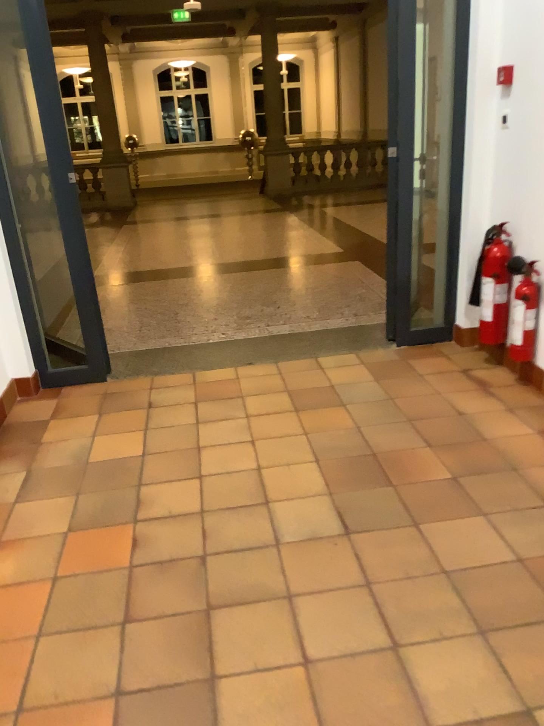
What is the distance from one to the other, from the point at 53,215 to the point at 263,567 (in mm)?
2305

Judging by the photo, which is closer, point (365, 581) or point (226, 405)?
point (365, 581)

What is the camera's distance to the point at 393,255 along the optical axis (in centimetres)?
403

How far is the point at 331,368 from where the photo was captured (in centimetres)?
350

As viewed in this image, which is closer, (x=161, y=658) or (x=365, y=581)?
(x=161, y=658)

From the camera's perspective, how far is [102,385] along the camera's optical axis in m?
3.46

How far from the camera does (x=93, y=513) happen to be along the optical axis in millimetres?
2324

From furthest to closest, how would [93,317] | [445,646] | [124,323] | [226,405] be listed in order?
[124,323], [93,317], [226,405], [445,646]

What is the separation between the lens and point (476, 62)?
3.16m

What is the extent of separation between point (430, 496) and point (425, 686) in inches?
33.2

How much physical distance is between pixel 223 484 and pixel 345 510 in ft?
1.70

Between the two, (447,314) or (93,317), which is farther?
(447,314)

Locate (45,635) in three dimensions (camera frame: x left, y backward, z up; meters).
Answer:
(0.66, -1.76, -0.82)

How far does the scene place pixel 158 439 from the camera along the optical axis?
9.31 feet

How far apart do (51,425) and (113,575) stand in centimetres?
126

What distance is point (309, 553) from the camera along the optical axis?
6.66 feet

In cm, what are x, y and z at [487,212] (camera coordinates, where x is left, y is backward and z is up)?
(-120, -331, 79)

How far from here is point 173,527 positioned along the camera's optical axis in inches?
87.0

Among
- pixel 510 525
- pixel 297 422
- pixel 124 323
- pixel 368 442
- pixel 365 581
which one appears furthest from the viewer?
pixel 124 323

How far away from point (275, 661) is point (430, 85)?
12.0 ft

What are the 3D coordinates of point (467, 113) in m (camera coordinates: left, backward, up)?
(-1.08, -3.29, 1.32)

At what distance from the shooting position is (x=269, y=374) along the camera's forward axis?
11.4 ft

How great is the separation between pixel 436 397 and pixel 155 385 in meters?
1.55
